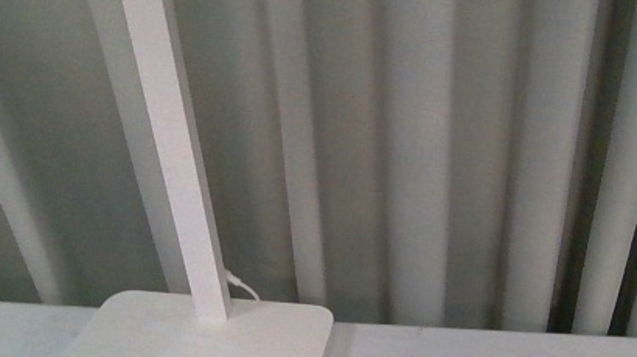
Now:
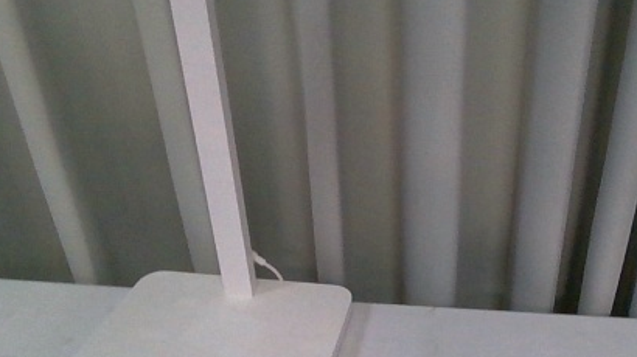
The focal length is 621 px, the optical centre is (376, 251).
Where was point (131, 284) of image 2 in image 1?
[97, 305]
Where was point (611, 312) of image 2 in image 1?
[609, 330]
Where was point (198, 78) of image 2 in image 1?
[158, 89]
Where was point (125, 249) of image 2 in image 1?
[91, 262]
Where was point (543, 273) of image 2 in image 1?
[537, 289]
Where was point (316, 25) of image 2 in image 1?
[289, 26]
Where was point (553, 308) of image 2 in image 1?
[548, 325]
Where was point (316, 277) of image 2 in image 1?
[295, 292]
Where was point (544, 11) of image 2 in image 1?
[540, 11]
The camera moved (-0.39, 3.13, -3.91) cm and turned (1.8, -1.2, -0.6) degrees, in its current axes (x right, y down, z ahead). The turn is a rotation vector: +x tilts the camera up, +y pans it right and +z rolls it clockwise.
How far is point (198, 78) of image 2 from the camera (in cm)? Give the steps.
Match in image 1: (158, 89)
Lens distortion: small
Corrected for the turn = (158, 89) rotated by (-1.8, 1.2, 0.6) degrees = (176, 109)
Disparity in y = 109 - 78 = 31 px
Pixels from centre = 109 - 251 = -142 px
Depth = (focal length × move down - pixels from centre × move ahead) / disparity = (621 × 3.13 - (-142) × (-3.91)) / 31 = (1943.73 - 555.22) / 31 = 1388.51 / 31 = 44.8 cm
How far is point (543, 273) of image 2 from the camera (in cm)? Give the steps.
Match in image 1: (537, 289)
Lens distortion: small
Corrected for the turn = (537, 289) rotated by (-1.8, 1.2, 0.6) degrees = (551, 311)
Disparity in y = 311 - 273 = 38 px
Pixels from centre = 311 - 251 = 60 px
Depth = (focal length × move down - pixels from centre × move ahead) / disparity = (621 × 3.13 - 60 × (-3.91)) / 38 = (1943.73 - (-234.6)) / 38 = 2178.33 / 38 = 57.3 cm
